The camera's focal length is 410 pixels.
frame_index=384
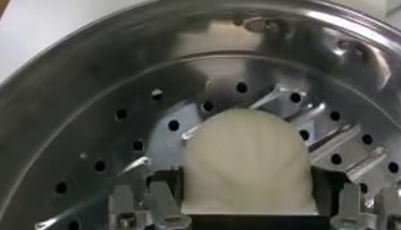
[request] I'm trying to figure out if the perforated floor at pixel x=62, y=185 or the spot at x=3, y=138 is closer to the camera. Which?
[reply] spot at x=3, y=138
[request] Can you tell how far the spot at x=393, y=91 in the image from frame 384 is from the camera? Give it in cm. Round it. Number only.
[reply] 23
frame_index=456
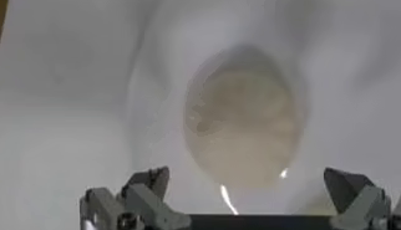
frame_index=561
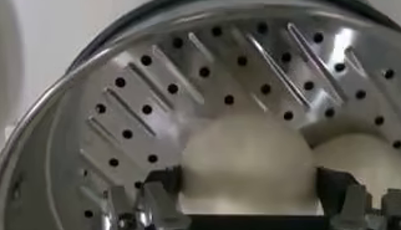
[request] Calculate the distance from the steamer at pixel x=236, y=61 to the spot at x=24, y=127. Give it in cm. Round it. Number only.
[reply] 13
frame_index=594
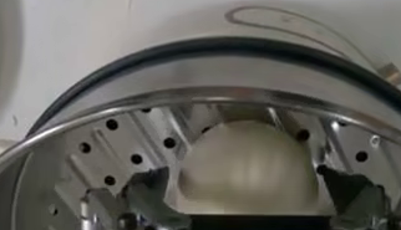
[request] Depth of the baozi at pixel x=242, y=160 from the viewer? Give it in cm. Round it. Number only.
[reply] 22
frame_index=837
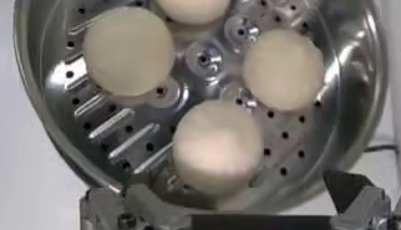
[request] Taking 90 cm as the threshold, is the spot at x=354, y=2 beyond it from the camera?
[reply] no
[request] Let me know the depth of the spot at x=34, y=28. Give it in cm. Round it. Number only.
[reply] 32
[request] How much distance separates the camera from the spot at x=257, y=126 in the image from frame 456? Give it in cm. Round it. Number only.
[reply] 29
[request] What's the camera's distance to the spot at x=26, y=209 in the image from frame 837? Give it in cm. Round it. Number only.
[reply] 46
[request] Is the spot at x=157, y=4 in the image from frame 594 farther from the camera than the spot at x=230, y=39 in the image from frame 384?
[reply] yes
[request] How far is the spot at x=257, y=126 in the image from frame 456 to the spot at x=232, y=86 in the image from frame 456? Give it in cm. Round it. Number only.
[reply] 3
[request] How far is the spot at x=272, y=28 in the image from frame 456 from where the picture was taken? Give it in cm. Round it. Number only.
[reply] 29
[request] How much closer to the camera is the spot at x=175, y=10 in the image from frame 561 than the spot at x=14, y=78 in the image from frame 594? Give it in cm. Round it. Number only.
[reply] 17
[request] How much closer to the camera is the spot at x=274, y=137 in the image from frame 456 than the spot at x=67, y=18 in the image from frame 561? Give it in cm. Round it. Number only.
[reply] 10
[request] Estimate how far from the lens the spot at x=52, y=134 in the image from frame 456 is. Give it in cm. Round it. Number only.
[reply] 31
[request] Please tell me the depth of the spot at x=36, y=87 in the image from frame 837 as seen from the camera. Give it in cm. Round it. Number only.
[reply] 28
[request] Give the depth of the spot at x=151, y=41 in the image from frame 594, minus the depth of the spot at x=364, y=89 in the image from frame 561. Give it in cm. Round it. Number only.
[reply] 10
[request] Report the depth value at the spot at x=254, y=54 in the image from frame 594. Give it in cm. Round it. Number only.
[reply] 21
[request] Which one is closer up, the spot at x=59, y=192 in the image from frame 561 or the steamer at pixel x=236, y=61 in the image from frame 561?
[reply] steamer at pixel x=236, y=61 in the image from frame 561
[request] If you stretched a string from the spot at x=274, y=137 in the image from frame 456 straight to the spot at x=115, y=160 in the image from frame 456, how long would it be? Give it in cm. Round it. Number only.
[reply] 12
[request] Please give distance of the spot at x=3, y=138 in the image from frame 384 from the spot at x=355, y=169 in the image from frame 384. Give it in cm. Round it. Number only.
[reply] 20
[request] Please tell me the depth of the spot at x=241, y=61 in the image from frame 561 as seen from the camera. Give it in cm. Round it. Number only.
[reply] 26
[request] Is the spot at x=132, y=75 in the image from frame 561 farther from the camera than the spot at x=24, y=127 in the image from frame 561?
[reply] yes
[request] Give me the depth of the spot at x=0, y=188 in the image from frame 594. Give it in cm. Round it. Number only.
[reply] 26
